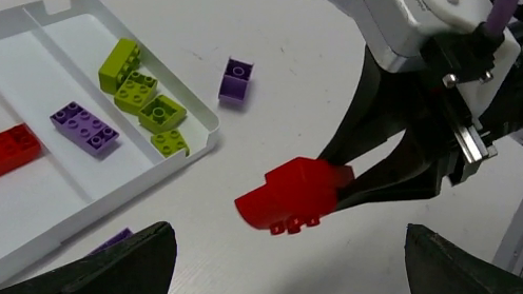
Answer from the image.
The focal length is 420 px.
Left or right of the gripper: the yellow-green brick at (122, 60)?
Left.

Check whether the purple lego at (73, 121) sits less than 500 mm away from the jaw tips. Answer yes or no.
Yes.

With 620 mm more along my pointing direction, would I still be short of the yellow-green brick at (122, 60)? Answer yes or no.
No.

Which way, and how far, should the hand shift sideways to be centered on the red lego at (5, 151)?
281 mm to the left.

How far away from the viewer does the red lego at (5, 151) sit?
392 mm.

